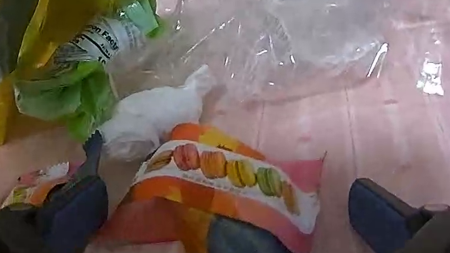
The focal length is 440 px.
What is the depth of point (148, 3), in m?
0.249
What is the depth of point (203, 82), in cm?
20.7
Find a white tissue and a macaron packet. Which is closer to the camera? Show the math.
White tissue: pixel (142, 117), depth ~ 19.2 cm
Macaron packet: pixel (243, 210), depth ~ 13.6 cm
Comparison: 13.6 < 19.2
Answer: macaron packet
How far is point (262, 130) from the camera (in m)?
0.211
